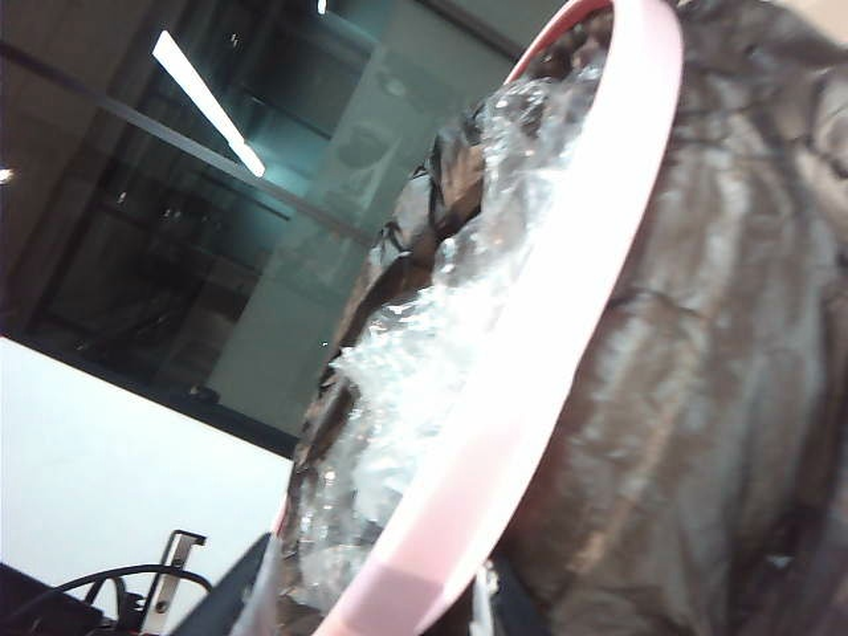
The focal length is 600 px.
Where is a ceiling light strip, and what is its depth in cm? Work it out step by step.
Pixel: (206, 101)
Edge pixels: (158, 40), (260, 177)
Apparent span = sqrt((260 - 158)**2 + (177 - 40)**2) = 171 px
Physical span ~ 73.0 cm
Depth = focal length * physical span / apparent span = 600 * 73.0 / 171 = 256.1 cm
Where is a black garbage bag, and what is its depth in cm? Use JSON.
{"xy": [701, 384], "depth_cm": 10.4}
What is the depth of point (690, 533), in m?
0.106
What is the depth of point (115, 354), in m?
2.892
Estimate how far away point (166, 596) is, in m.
0.311
